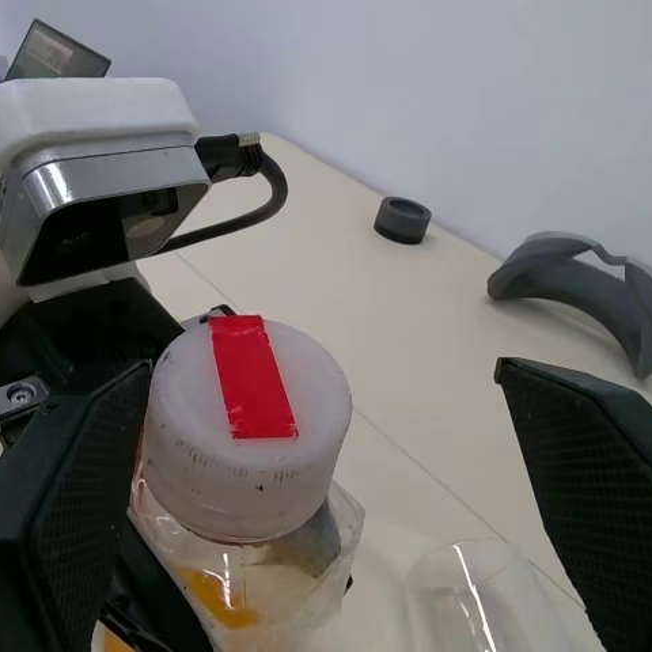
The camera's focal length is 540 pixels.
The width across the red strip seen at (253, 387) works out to 0.011 m.
